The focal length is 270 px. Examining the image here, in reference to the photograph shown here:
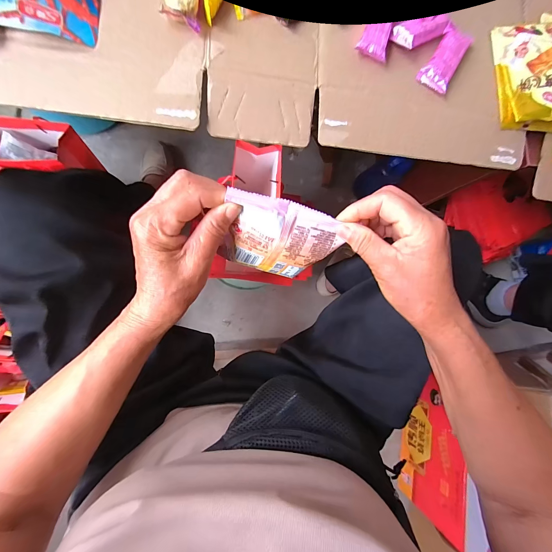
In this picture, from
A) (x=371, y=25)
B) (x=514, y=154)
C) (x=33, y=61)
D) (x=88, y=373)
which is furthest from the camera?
(x=514, y=154)

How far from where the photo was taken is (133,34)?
31.3cm

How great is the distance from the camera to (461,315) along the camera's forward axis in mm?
217

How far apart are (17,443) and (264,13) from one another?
51.3 centimetres

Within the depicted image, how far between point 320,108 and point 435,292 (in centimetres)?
28.3

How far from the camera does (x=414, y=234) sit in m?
0.21

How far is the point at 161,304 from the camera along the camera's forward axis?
21.7 centimetres

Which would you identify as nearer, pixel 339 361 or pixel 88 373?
pixel 88 373

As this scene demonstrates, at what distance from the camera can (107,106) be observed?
1.022ft

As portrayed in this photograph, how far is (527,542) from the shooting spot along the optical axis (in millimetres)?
221

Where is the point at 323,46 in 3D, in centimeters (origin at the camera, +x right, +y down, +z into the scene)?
(6.1, -29.9, 35.1)

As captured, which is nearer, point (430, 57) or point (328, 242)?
point (328, 242)

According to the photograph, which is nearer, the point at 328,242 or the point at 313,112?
the point at 328,242

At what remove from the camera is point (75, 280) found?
303mm

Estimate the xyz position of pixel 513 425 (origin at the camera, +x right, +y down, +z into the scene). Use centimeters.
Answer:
(20.3, 12.8, 23.1)

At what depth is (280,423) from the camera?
295 mm

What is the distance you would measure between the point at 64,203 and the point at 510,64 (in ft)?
2.04

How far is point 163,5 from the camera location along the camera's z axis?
30.4 cm

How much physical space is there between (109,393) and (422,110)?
0.50 m

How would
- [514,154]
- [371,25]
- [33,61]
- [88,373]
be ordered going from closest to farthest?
[88,373] < [33,61] < [371,25] < [514,154]

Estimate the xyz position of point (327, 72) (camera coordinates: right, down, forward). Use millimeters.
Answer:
(67, -265, 352)

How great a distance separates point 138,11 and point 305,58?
0.666ft

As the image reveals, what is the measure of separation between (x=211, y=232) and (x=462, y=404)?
0.886ft
